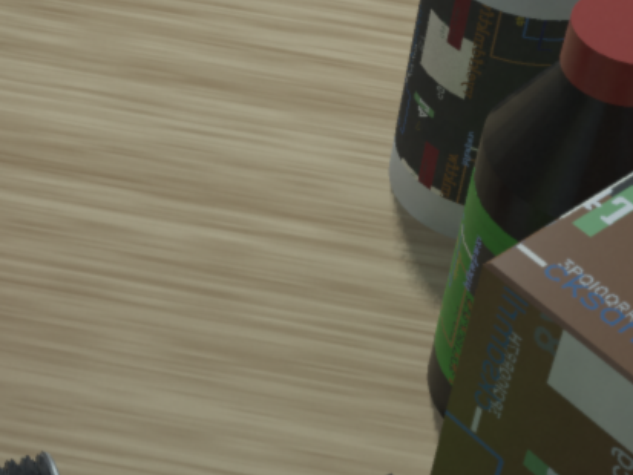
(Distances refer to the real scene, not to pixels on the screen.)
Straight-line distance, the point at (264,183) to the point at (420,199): 52 mm.
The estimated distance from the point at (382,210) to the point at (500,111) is 119 mm.
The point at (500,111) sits 463 mm from the camera.
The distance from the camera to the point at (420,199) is 570 mm.
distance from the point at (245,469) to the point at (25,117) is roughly 163 mm
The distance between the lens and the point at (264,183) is 580 mm.
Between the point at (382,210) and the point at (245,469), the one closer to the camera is the point at (245,469).
